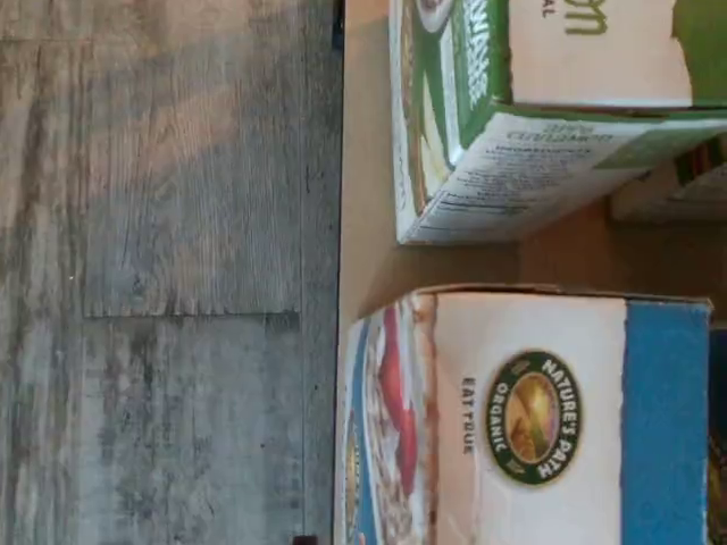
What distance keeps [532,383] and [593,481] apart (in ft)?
0.083

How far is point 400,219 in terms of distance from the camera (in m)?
0.326

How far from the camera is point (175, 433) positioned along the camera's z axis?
16.32 inches

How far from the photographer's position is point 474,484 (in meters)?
0.147

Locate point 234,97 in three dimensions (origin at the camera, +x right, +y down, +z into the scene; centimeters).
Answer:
(-8.9, -12.0, 44.0)

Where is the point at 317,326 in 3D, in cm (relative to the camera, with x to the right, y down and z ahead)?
(-3.5, 2.6, 42.4)

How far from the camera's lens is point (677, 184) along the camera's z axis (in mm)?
283

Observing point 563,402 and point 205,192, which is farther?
point 205,192

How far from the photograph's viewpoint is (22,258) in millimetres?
425

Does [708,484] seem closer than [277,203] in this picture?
Yes

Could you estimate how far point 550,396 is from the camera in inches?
5.89

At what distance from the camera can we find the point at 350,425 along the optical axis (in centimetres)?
26.5

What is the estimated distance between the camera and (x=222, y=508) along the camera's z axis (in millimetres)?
411

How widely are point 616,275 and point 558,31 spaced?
0.744 feet

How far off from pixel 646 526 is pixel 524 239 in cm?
21.1

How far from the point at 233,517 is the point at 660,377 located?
0.321 m

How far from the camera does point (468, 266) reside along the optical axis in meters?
0.351

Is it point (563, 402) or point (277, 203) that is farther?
point (277, 203)

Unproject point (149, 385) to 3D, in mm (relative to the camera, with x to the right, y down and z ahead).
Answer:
(-136, 61, 417)

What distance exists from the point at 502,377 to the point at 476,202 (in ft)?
0.340

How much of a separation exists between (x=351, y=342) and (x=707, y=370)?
18.0 cm
